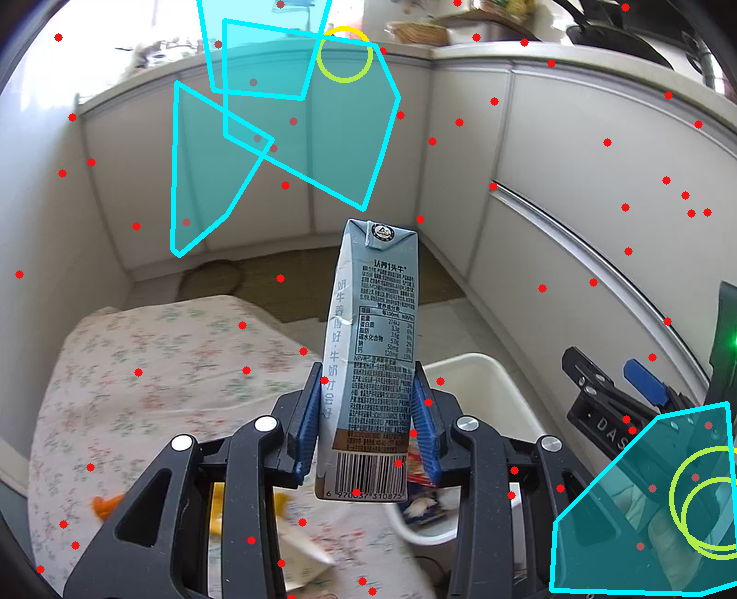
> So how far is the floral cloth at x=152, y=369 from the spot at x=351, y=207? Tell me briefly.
Best guess: 32.5 inches.
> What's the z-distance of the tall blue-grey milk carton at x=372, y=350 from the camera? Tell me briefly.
Approximately 3.9 inches.
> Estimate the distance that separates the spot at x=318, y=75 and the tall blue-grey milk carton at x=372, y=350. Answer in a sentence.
I get 34.8 inches.
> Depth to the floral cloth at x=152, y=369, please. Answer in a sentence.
I'd estimate 13.0 inches.
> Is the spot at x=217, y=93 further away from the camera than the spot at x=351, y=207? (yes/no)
no
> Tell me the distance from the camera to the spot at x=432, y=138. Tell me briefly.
Close to 32.5 inches.
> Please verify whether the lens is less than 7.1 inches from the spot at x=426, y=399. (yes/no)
yes
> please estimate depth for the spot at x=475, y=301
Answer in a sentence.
The depth is 33.7 inches.
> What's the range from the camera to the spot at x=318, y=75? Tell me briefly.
Looks like 25.0 inches.
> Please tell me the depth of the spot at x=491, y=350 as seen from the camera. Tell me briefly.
Depth: 29.2 inches.
